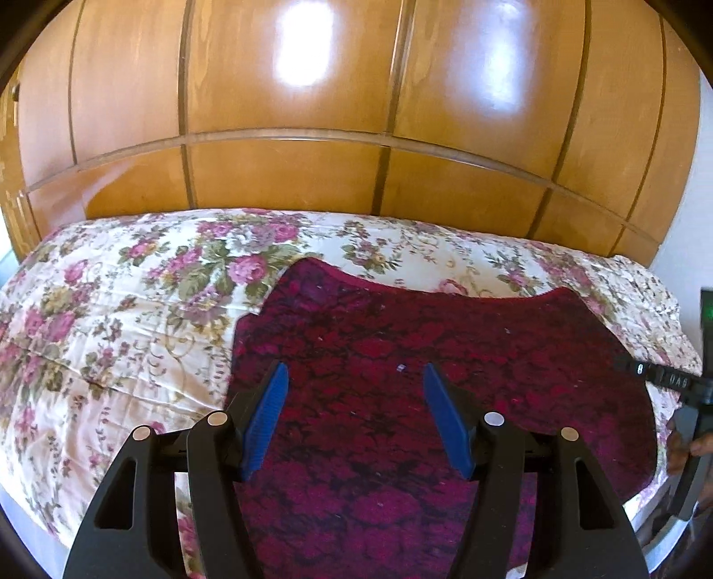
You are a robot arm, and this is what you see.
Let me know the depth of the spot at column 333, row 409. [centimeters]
The camera is 19.5cm from the spot at column 333, row 409.

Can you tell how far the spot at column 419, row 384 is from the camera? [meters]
0.217m, roughly.

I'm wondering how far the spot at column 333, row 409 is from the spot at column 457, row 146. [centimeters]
Approximately 47.3cm.

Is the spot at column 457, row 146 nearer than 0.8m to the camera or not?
yep

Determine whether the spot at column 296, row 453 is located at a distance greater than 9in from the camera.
nope

